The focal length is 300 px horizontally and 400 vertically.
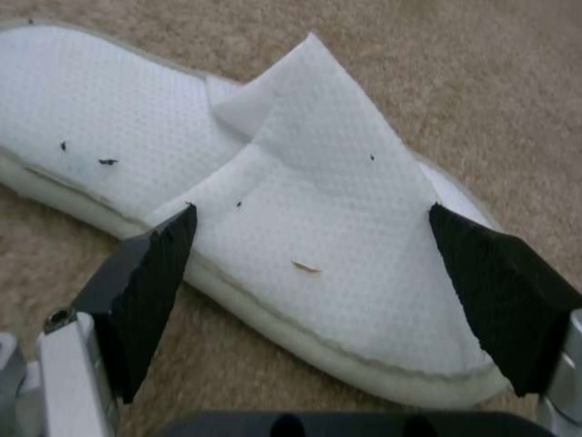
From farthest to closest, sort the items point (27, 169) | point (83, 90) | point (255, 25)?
point (255, 25)
point (83, 90)
point (27, 169)

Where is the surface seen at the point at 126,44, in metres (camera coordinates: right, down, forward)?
(-0.101, -0.081, 0.178)

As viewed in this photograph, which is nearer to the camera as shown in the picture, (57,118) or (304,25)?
(57,118)

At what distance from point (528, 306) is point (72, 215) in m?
0.174

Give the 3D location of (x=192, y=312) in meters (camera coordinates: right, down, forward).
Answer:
(-0.042, 0.030, 0.126)

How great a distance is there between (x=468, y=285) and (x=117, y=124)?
166 mm

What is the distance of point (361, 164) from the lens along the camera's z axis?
144 millimetres

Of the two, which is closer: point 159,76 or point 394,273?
point 394,273

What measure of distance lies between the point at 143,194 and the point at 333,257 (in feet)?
0.299

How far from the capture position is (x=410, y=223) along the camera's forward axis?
138 millimetres

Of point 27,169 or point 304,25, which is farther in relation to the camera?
point 304,25

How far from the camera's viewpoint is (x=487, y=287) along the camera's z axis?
0.095 meters

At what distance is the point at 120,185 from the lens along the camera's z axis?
13.4 cm

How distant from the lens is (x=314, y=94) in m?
0.142

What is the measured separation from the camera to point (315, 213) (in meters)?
0.143

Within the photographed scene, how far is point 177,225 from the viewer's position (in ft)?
0.354

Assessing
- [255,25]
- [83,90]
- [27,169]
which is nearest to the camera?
[27,169]

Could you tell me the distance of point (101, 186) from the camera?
0.433 feet

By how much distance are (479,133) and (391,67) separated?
8.2 centimetres

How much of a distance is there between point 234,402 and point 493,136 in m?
0.242

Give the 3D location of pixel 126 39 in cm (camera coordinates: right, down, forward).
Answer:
(-10.7, -8.9, 18.9)

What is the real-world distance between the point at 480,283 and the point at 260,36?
8.00 inches

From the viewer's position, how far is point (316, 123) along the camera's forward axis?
146 mm
